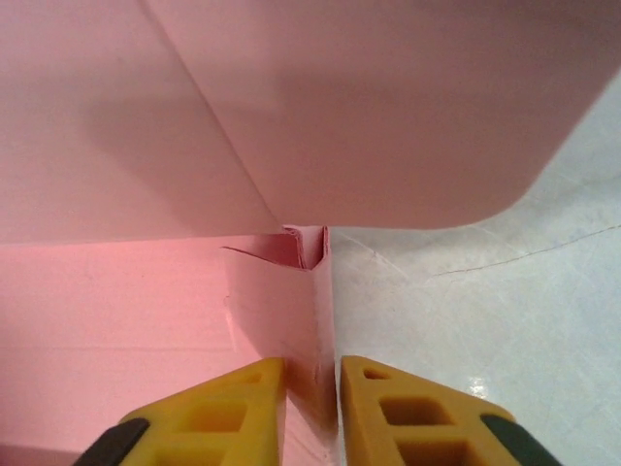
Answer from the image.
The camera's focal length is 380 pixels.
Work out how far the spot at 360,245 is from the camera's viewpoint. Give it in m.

It's roughly 0.127 m from the lens.

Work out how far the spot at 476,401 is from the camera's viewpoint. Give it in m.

It's roughly 0.067 m from the lens.

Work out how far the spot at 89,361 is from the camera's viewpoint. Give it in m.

It's roughly 0.144 m from the lens.

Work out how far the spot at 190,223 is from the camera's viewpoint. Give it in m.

It's roughly 0.128 m from the lens.

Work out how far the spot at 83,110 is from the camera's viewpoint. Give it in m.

It's roughly 0.117 m from the lens.

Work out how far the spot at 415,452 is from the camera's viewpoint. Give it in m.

It's roughly 0.058 m from the lens.

